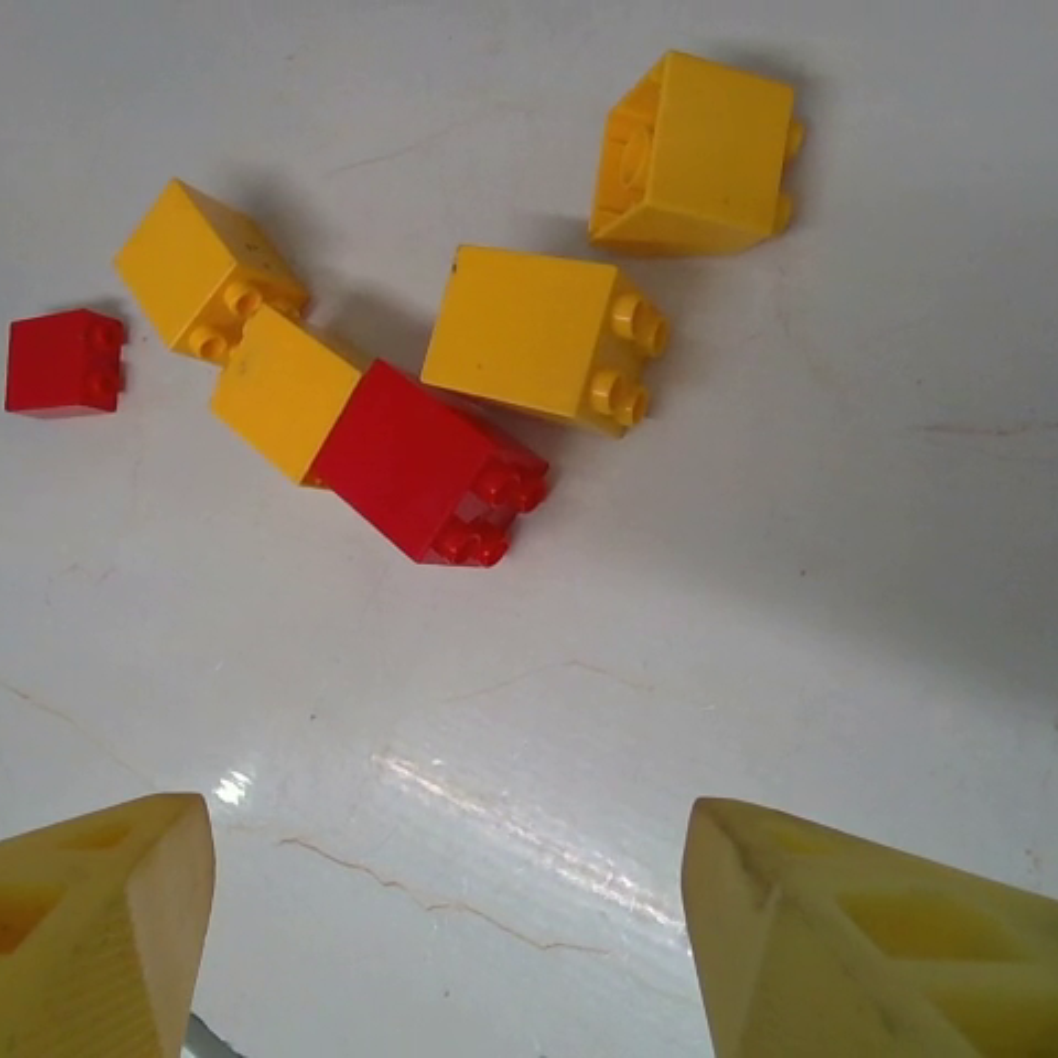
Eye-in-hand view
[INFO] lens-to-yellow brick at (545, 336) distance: 17.9 cm
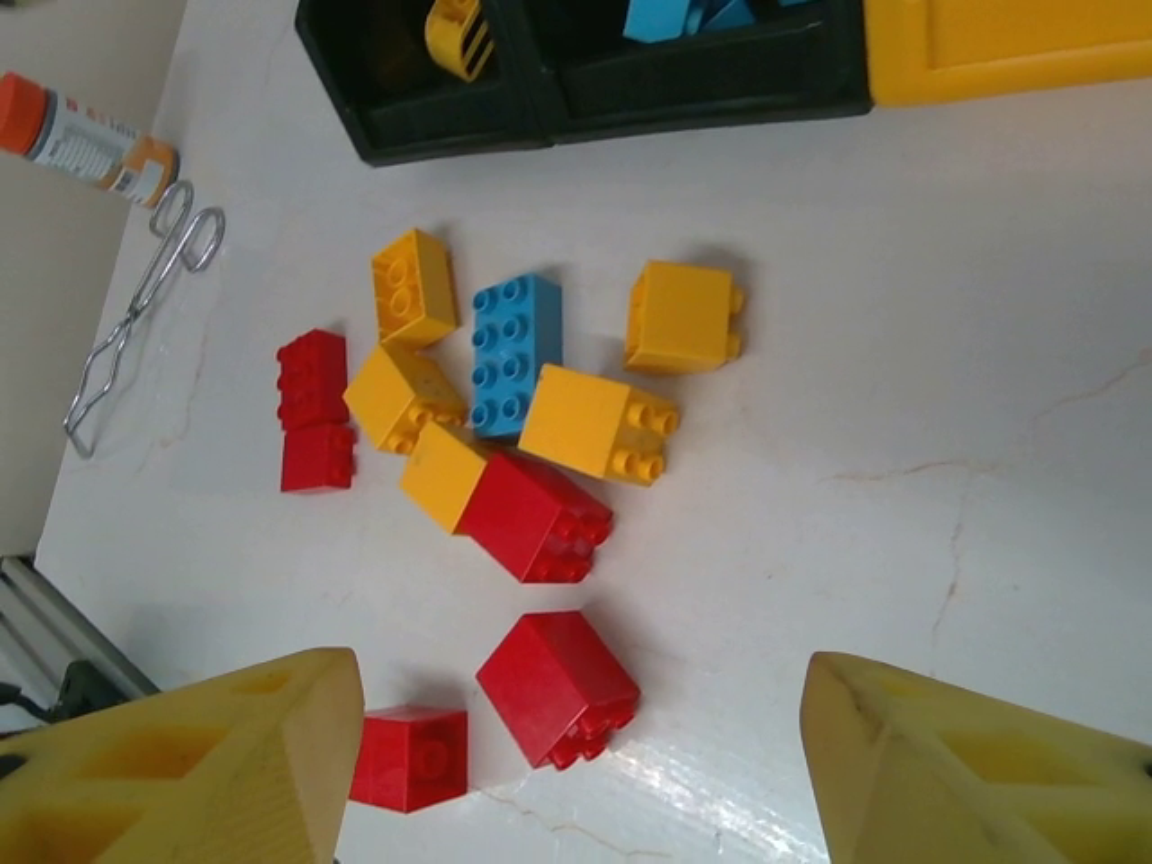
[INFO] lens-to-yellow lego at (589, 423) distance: 23.4 cm
